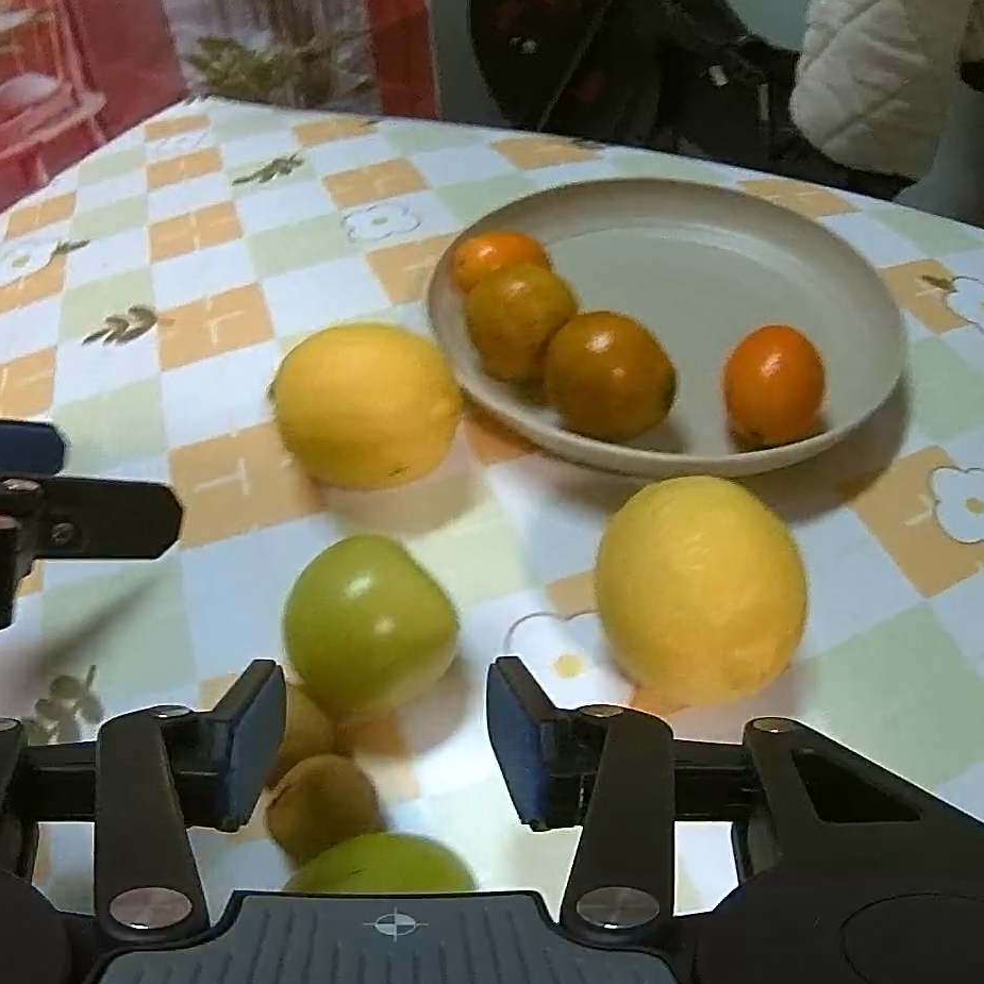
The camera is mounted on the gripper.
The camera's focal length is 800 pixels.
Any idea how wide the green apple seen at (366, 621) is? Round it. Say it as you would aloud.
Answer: Four centimetres.
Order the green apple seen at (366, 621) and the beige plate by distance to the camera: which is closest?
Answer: The green apple.
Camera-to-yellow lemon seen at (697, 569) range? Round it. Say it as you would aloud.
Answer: Eighteen centimetres.
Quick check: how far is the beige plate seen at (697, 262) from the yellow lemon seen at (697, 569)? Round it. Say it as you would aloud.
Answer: Twenty-one centimetres.
